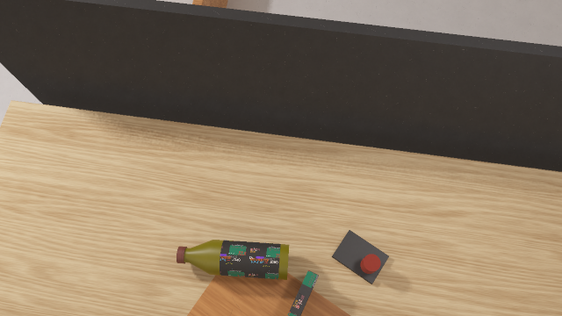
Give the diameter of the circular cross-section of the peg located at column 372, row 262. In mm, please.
30
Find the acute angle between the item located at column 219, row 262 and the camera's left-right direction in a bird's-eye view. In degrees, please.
4
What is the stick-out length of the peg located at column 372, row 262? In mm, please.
34
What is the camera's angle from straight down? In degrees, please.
22
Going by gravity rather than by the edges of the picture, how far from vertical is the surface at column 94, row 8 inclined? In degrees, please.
1
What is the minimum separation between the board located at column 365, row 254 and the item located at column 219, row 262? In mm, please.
80
